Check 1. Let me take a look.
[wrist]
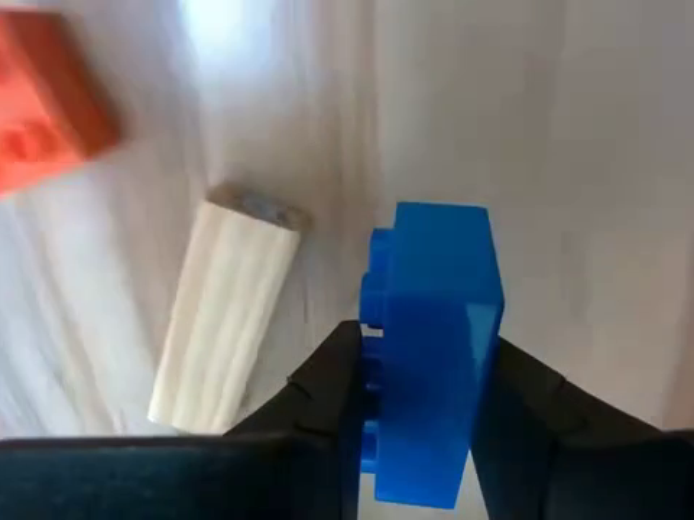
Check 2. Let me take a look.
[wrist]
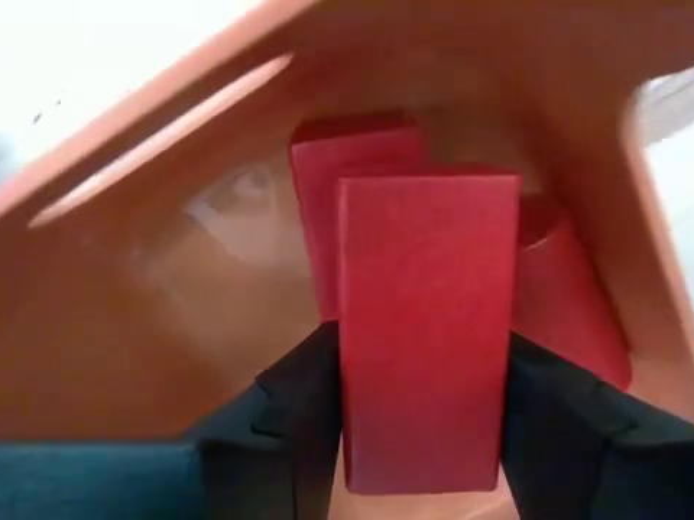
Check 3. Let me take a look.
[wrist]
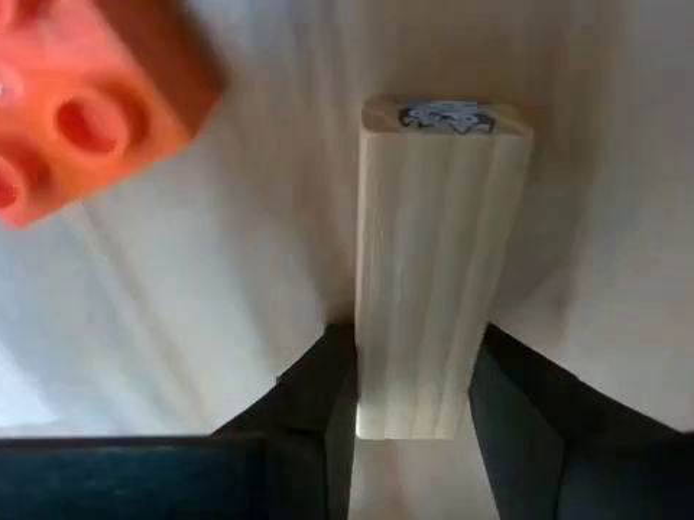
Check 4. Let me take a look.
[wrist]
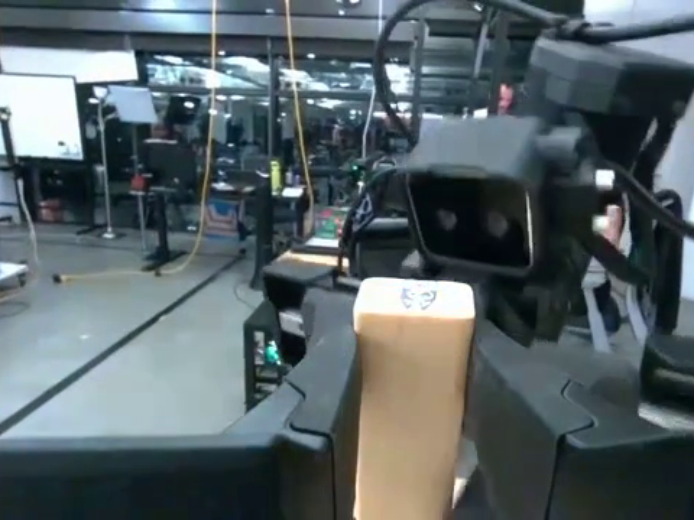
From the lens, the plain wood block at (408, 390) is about 9.9 cm away.
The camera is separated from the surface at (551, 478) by 5.9 cm.
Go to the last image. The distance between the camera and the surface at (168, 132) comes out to 466.2 cm.
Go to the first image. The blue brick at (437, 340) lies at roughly 7.7 cm from the camera.
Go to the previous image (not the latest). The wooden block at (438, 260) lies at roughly 7.8 cm from the camera.
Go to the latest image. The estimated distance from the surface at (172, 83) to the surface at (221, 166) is 117.8 cm.
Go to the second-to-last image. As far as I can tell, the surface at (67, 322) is 10.8 cm from the camera.
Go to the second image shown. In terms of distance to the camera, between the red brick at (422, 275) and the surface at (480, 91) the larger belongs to the surface at (480, 91).
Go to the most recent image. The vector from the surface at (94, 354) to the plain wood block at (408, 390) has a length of 320.5 cm.
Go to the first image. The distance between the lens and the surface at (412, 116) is 12.5 cm.
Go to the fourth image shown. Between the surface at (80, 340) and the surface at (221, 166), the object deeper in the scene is the surface at (221, 166).
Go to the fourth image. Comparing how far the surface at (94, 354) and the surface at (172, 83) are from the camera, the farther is the surface at (172, 83).
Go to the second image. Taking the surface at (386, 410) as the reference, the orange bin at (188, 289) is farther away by 8.0 cm.
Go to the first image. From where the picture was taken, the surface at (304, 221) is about 13.8 cm away.
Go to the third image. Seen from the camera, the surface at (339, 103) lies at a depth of 8.3 cm.
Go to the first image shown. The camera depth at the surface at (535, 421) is 6.2 cm.
